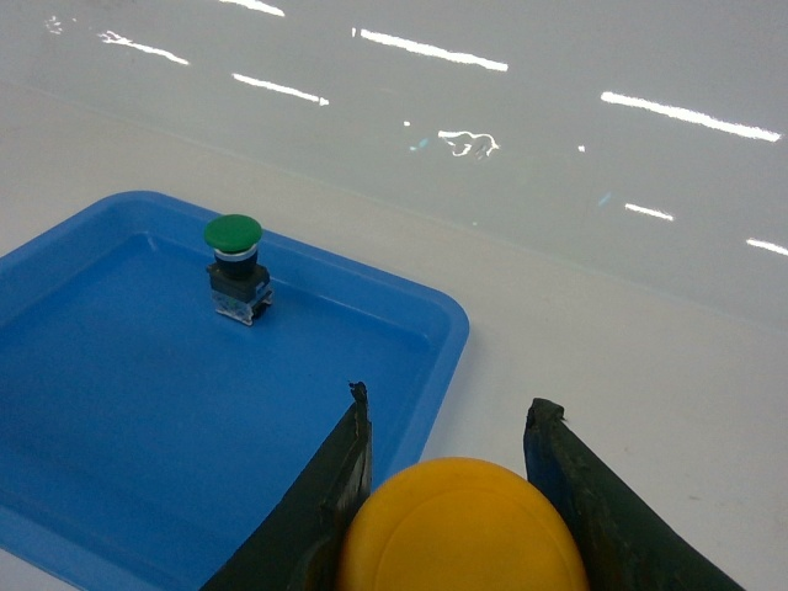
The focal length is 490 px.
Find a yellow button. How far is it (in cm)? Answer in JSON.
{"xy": [458, 523], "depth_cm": 6.9}
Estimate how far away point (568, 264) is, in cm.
48.9
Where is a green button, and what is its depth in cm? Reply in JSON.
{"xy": [234, 233], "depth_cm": 32.6}
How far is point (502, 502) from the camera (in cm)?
7.2
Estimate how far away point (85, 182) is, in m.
0.485
